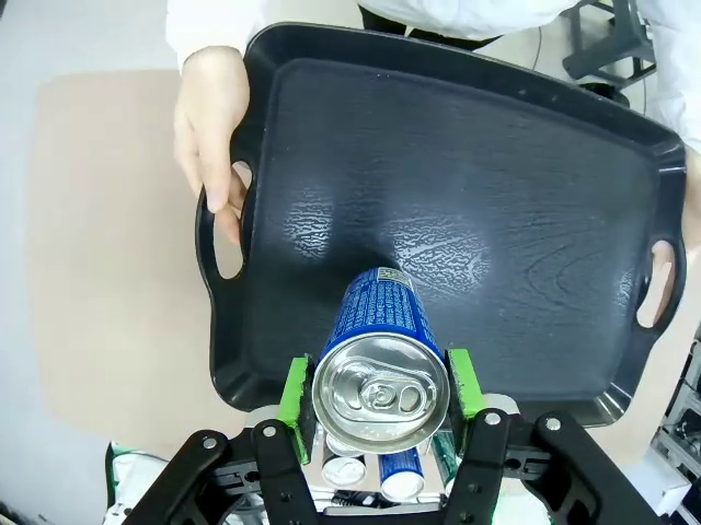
Seen from the camera, which is farther off, the spot at pixel 25,433 or the spot at pixel 200,121? the spot at pixel 25,433
For this photo, is the spot at pixel 262,115 or the spot at pixel 108,146 closer to the camera? the spot at pixel 262,115
What's the 3D distance the spot at pixel 108,146 to the spot at pixel 110,140? 8 mm
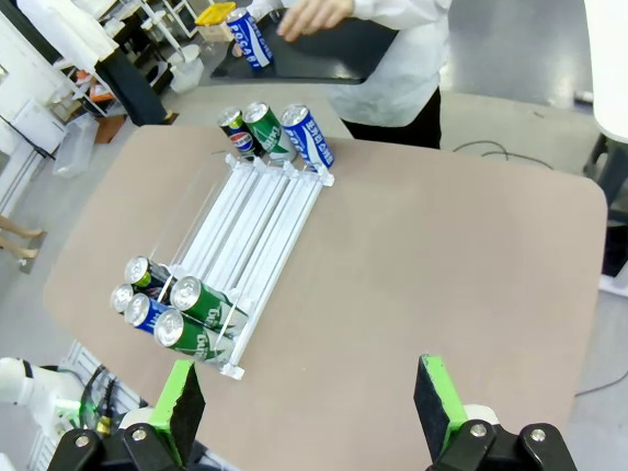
Seen from the camera, which is farther off, the spot at pixel 111,67 or the spot at pixel 421,58? the spot at pixel 111,67
For this photo, is the spot at pixel 441,313 or the spot at pixel 102,99 closer to the camera? the spot at pixel 441,313
What's the 3D distance the spot at pixel 421,58 to the spot at pixel 102,99? 3077 mm
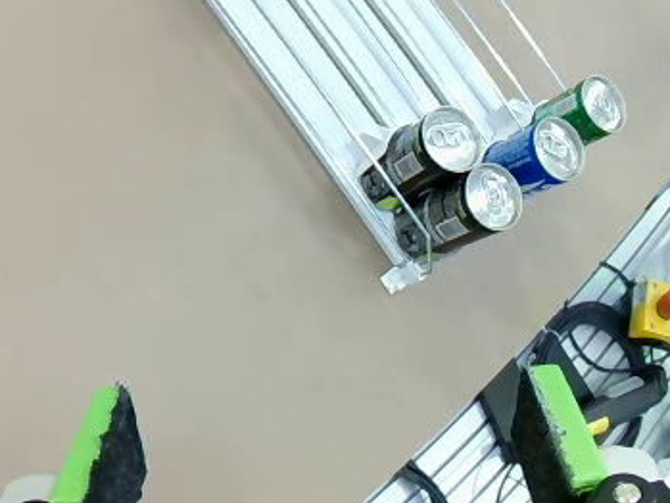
Seen from the camera, which is farther off, the spot at pixel 64,336 or the spot at pixel 436,388? the spot at pixel 436,388
For this photo, is the spot at pixel 127,125 or the spot at pixel 647,116 closer to the camera? the spot at pixel 127,125
What's the 3D distance the spot at pixel 127,125 to the spot at pixel 647,116? 616 mm
